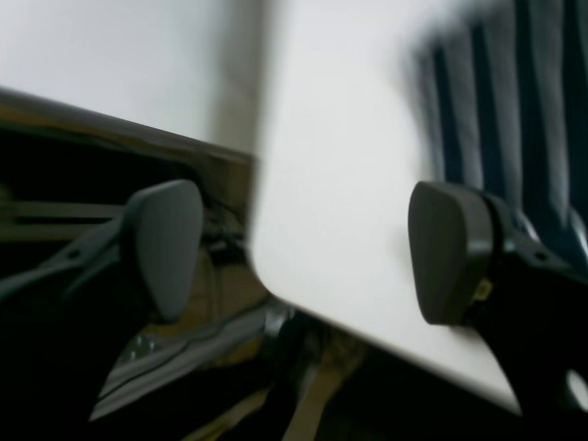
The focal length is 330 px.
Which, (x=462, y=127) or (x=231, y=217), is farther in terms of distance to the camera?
(x=231, y=217)

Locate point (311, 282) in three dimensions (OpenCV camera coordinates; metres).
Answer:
(0.017, 0.059, 0.316)

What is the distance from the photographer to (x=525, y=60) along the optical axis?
239 mm

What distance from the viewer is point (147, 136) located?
1.569 feet

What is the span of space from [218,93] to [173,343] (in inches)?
15.53

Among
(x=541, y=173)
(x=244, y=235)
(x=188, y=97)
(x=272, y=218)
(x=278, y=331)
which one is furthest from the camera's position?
(x=244, y=235)

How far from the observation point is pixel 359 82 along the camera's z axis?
304 millimetres

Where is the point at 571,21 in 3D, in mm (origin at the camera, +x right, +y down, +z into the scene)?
(197, -142, 223)

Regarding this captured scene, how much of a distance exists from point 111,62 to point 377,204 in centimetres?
35.6

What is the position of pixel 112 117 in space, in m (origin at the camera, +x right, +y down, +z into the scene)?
(-0.222, -0.127, 0.423)

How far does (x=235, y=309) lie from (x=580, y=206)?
0.574 m

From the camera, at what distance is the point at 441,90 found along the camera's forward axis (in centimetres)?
27.3

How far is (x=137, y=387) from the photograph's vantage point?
46.4cm

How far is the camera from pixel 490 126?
0.252 m

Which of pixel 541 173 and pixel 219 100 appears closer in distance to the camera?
pixel 541 173

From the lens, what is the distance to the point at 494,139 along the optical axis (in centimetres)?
25.0

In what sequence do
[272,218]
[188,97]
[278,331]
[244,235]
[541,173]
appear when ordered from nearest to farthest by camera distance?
1. [541,173]
2. [272,218]
3. [188,97]
4. [278,331]
5. [244,235]

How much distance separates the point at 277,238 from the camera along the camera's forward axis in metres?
0.336

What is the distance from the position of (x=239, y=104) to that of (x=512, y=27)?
404mm

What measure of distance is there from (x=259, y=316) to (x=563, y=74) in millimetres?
587

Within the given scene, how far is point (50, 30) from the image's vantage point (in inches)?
13.97

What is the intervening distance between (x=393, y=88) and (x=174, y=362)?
47.9 cm

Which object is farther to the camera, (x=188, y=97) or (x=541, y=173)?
(x=188, y=97)
